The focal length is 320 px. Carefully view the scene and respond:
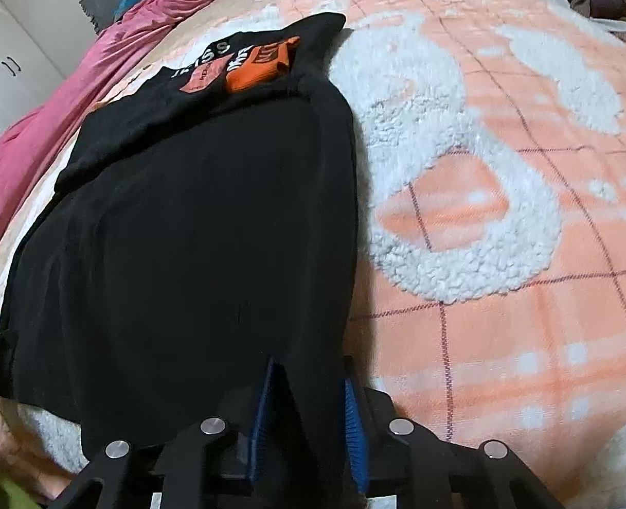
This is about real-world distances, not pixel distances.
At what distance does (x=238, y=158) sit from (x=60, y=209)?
9.82 inches

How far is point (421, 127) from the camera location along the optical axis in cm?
15.4

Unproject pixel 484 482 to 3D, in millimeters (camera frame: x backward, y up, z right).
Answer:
(-51, -51, 41)

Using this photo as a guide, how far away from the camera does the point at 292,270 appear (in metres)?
0.135

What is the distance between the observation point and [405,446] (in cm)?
6.5

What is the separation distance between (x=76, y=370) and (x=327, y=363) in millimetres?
153

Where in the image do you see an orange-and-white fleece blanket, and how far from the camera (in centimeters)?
(514, 207), 11.6 centimeters

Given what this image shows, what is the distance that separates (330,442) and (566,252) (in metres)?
0.117

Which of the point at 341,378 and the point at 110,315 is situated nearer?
the point at 341,378

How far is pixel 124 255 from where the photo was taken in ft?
0.565

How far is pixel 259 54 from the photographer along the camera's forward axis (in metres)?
0.259

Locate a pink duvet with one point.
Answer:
(0, 167)

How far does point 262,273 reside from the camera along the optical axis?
139 mm

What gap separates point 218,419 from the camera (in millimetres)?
73

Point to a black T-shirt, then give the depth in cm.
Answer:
(205, 233), 15.9 cm

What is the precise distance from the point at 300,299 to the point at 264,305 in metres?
0.017

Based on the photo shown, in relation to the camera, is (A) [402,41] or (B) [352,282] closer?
(B) [352,282]

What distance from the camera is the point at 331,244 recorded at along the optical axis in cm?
12.7

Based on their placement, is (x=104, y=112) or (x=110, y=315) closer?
(x=110, y=315)

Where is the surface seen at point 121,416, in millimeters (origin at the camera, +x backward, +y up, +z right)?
(-123, -80, -98)
